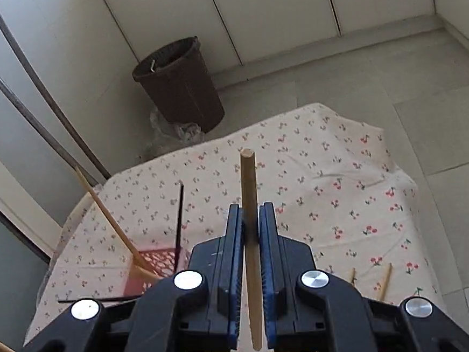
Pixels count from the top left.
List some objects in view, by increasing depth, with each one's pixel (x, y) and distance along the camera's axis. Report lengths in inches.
1. brown trash bin: [176, 77]; 40.2 in
2. clear plastic bag: [167, 137]; 44.6 in

